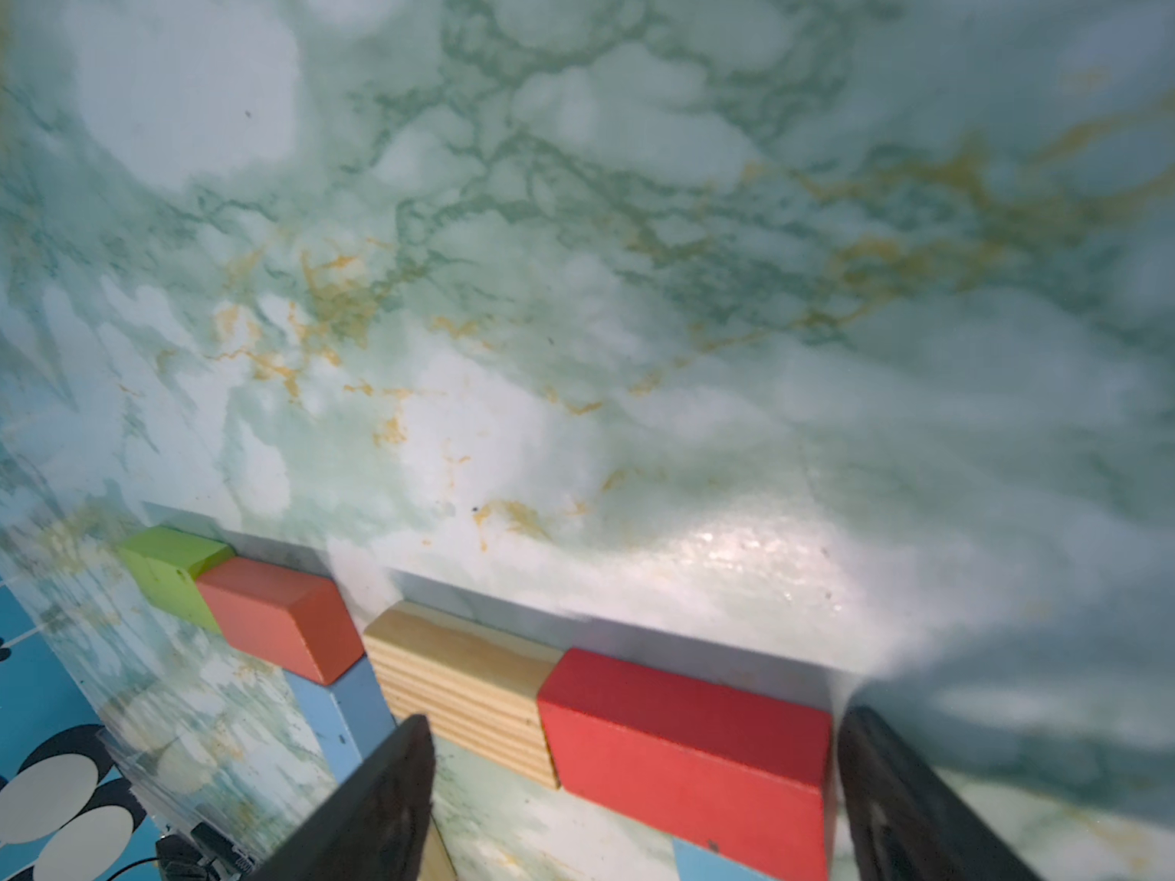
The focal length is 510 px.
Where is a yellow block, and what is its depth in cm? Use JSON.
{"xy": [456, 672], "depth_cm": 12.2}
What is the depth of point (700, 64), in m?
0.066
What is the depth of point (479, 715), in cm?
12.4
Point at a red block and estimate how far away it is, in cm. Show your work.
Pixel: (701, 758)
Opposite edges: (546, 733), (834, 806)
Apparent size = √((834 - 546)² + (806 - 733)²) = 297 px
Actual size ≈ 5.8 cm
Distance = focal length · actual size / apparent size = 510 · 5.8 / 297 = 10.0 cm
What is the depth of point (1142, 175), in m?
0.053
